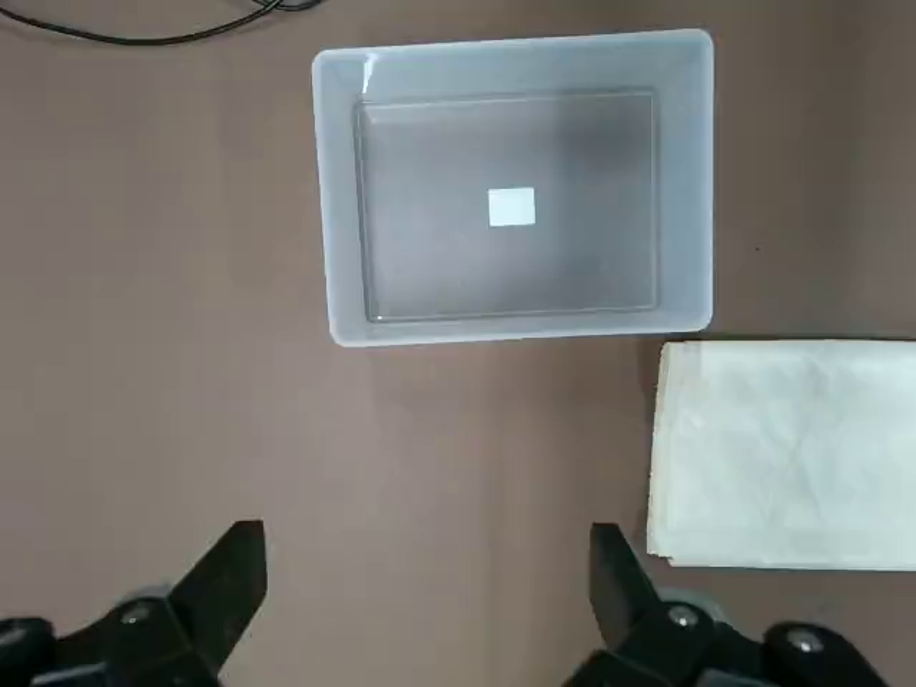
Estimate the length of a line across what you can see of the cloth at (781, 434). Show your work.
Physical span ≈ 24.1 cm
Edge pixels: (781, 341), (781, 567)
Span in pixels = 567 − 341 = 226 px
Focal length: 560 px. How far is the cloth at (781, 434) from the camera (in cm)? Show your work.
Distance = focal length × physical span / span in pixels = 560 × 24.1 / 226 = 59.7 cm
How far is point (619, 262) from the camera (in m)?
0.564
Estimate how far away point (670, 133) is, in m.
0.523
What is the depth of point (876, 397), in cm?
56.4
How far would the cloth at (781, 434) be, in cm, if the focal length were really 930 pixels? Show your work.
Distance = focal length × physical span / span in pixels = 930 × 24.1 / 226 = 99.2 cm
